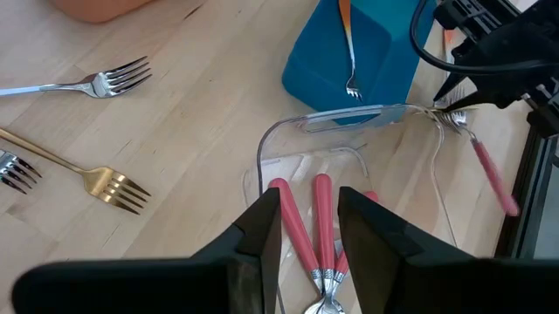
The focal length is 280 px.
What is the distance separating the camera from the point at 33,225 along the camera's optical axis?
9.05 inches

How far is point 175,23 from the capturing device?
30.1cm

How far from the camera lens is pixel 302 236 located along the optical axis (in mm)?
283

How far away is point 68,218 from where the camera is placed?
9.37 inches

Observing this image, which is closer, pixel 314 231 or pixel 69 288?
pixel 69 288

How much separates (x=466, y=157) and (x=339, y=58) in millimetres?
225

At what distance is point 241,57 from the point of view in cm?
31.7

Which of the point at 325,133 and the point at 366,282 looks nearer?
the point at 366,282

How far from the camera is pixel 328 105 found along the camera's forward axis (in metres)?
0.303

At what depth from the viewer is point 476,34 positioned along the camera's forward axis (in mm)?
302

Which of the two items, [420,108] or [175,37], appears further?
[420,108]

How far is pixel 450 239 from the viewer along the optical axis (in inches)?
13.88

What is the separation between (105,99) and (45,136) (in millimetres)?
57

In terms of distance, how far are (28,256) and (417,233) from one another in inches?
11.32

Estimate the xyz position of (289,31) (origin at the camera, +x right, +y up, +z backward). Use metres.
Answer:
(0.014, 0.152, -0.343)

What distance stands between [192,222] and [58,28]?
0.223 m

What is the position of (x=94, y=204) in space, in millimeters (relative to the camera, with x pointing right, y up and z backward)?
(-160, -41, -246)
